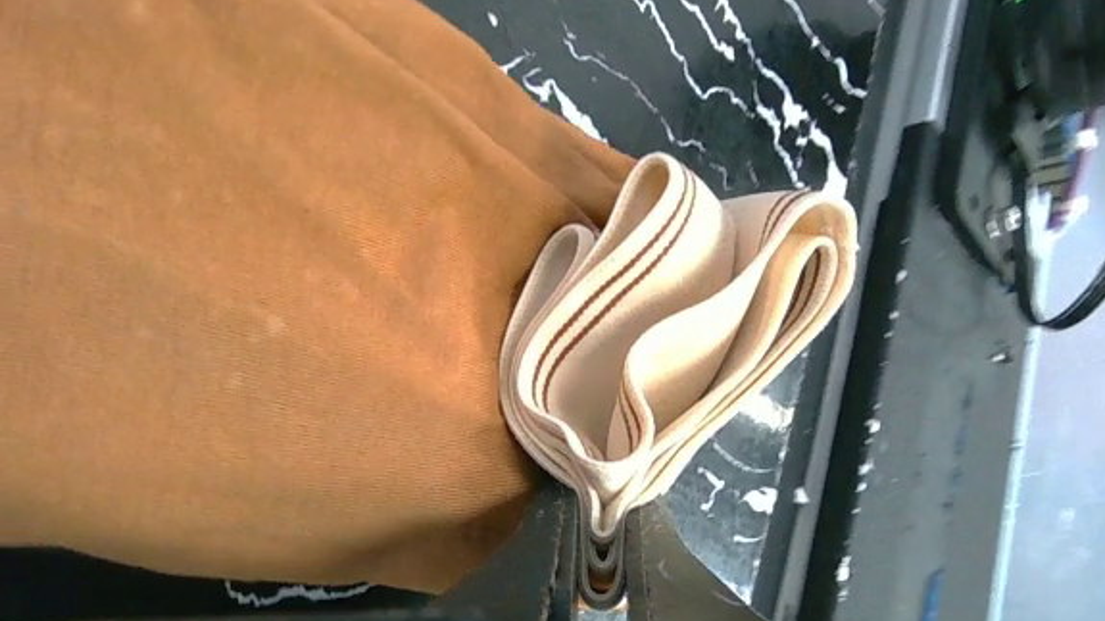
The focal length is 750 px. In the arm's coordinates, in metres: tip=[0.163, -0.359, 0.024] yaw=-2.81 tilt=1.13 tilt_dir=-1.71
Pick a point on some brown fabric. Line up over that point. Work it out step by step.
Brown fabric: pixel (283, 198)
Spot straight below the gripper: (608, 504)
Offset right in the picture ≈ -0.068 m
Offset up in the picture ≈ 0.042 m
Picture right, in the arm's axes = (cos(yaw), sin(yaw)) = (cos(-2.81), sin(-2.81)) = (-0.946, -0.326)
Picture up, in the arm's axes = (-sin(yaw), cos(yaw)) = (0.326, -0.946)
Move = offset right × picture right + offset up × picture up = -0.068 × (-0.946, -0.326) + 0.042 × (0.326, -0.946) = (0.078, -0.018) m
Target = tip + move = (0.163, -0.359) + (0.078, -0.018) = (0.241, -0.377) m
Distance to move = √(0.078² + (-0.018)²) = 0.080 m
Already lined up (within 0.02 m)? 0.080 ≥ 0.02, so no
